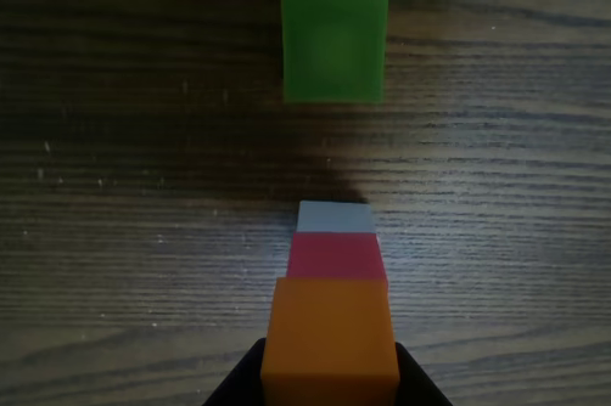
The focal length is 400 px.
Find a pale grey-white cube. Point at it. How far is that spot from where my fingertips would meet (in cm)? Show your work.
Where the fingertips would meet: pixel (324, 365), depth ≈ 9.6 cm
Pale grey-white cube: pixel (335, 215), depth ≈ 13.4 cm
Ahead = object depth - fingertip depth = 13.4 - 9.6 = 3.8 cm
Right of the fingertips ≈ 0.4 cm
Down from the fingertips ≈ -3.7 cm
Distance = √(ahead² + right² + down²) = √(3.8² + 0.4² + (-3.7)²) = 5.3 cm
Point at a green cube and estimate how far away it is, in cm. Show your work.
Pixel: (332, 49)
Edges: (282, 51), (385, 51)
Size in pixels = 385 - 282 = 103 px
Real size ≈ 2.6 cm
Depth = focal length × real size / size in pixels = 400 × 2.6 / 103 = 10.1 cm
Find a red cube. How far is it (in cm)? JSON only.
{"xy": [335, 255], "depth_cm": 11.2}
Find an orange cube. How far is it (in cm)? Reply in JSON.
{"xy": [329, 347], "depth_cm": 8.0}
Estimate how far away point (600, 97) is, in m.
0.130
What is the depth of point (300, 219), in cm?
13.0
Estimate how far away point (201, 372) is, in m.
0.177
